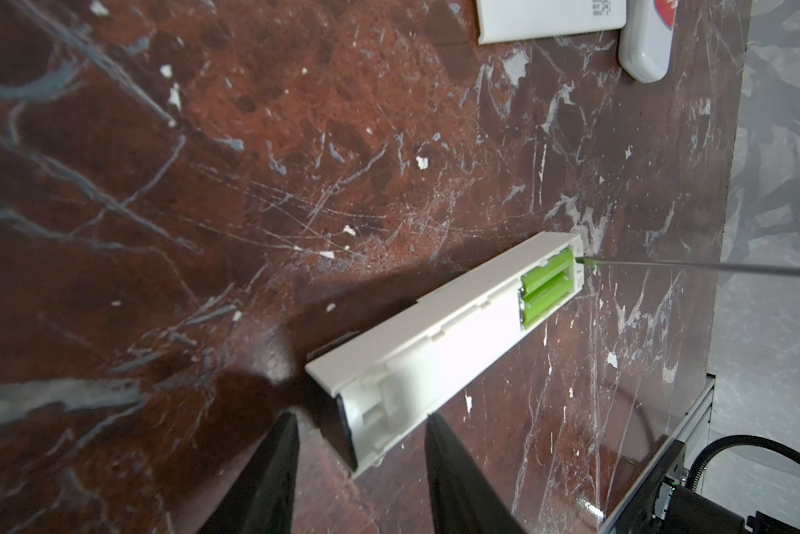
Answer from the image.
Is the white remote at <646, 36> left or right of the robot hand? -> right
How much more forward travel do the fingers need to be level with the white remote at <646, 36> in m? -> 0.178 metres
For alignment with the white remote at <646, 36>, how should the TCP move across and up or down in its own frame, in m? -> 0.187 metres right, 0.114 metres up
